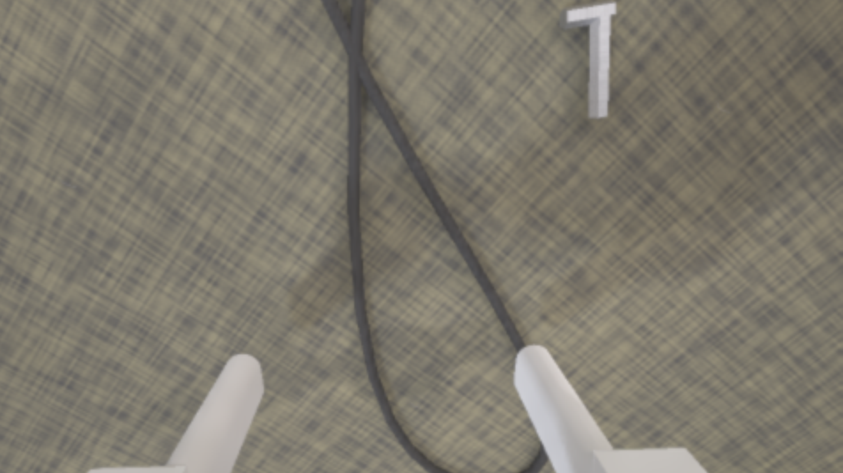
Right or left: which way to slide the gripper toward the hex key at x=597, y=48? Right.
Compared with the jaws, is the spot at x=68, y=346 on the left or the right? Left.
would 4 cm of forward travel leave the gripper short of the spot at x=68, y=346 No.
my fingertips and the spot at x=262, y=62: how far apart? 118 mm.
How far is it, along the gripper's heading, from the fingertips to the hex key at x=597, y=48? 15 mm.
